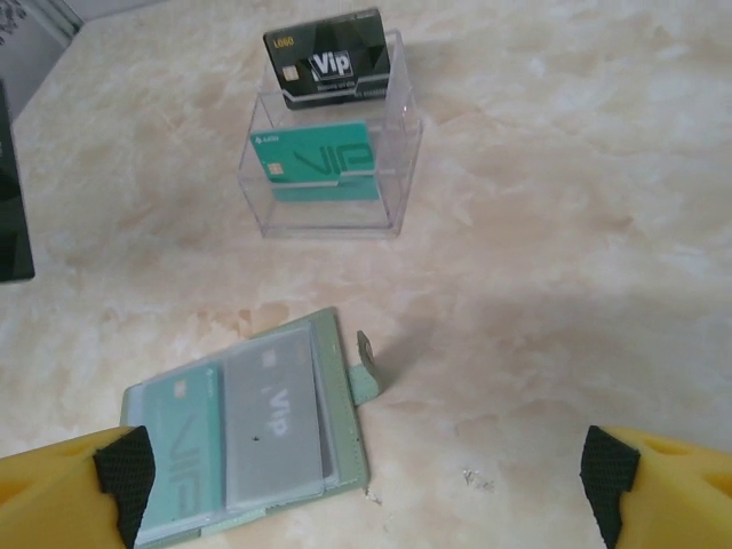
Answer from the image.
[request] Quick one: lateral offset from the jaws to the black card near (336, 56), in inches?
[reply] left 0.8 inches
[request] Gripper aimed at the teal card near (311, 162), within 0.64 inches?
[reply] no
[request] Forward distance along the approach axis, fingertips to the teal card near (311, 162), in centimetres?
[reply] 23.5 centimetres
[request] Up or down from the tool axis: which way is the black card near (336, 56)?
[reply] up
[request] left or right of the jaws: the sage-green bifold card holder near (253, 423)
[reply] left
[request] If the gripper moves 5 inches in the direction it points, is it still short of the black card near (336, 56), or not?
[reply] yes
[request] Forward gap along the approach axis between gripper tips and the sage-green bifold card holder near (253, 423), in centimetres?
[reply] 12.5 centimetres
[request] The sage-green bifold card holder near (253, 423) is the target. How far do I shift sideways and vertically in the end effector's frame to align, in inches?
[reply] left 2.5 inches / down 4.4 inches
